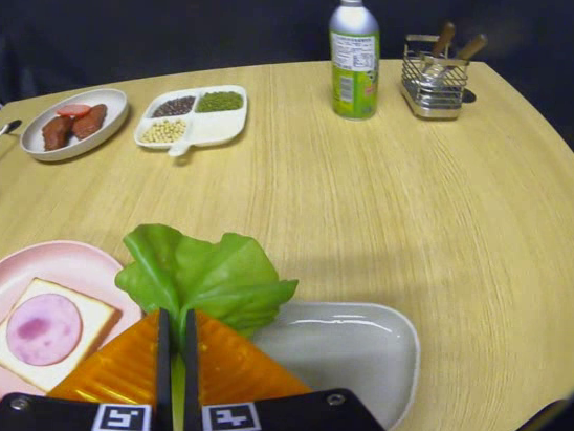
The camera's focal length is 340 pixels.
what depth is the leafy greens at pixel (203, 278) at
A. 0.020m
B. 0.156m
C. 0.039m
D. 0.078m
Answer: B
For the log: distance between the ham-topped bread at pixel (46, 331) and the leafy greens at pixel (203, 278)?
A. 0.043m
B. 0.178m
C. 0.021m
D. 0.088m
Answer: B
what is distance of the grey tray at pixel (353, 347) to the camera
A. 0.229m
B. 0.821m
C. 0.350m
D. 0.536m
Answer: A
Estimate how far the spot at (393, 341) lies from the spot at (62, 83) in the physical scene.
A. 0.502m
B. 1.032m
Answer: B
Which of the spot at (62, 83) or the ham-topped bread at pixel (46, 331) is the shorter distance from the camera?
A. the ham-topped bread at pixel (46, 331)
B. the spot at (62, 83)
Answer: A
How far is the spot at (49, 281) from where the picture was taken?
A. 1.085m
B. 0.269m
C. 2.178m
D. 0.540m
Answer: B
